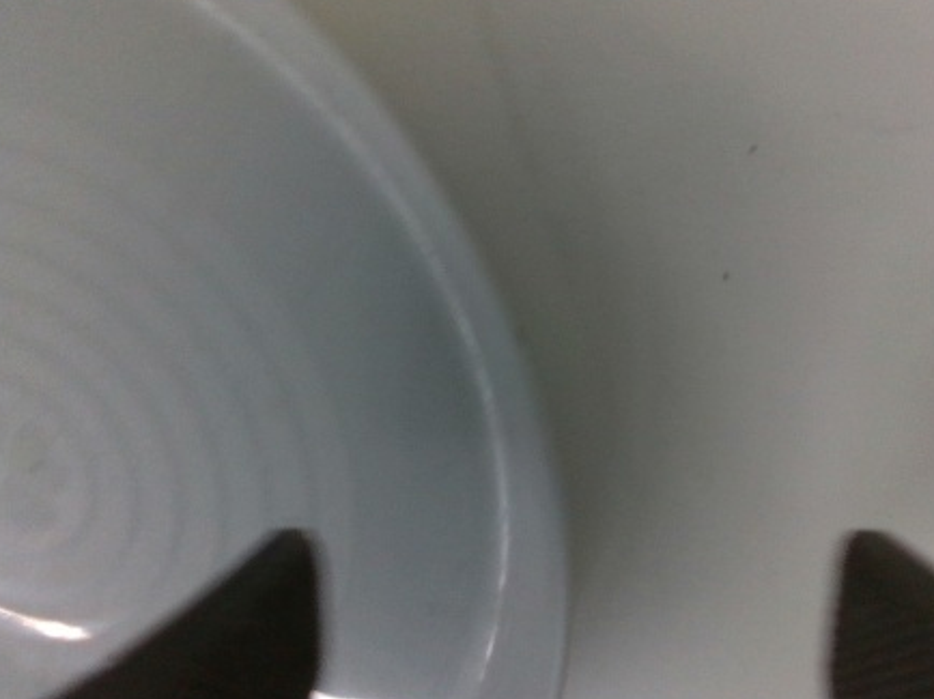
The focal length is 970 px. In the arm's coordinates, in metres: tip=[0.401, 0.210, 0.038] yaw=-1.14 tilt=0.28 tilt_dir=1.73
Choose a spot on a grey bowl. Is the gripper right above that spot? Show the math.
Grey bowl: at (87, 355)
Spot straight below the gripper: (608, 525)
Offset right in the image ≈ -0.079 m
Offset up in the image ≈ 0.021 m
Image right, in the arm's axes = (cos(yaw), sin(yaw)) = (cos(-1.14), sin(-1.14)) = (0.418, -0.909)
Image up, in the arm's axes = (-sin(yaw), cos(yaw)) = (0.909, 0.418)
Move = offset right · image right + offset up · image up = -0.079 · (0.418, -0.909) + 0.021 · (0.909, 0.418) = (-0.014, 0.081) m
Target = tip + move = (0.401, 0.210) + (-0.014, 0.081) = (0.387, 0.291) m
Distance to move = √((-0.014)² + 0.081²) = 0.082 m
Lined up (within 0.02 m)? 0.082 ≥ 0.02, so no
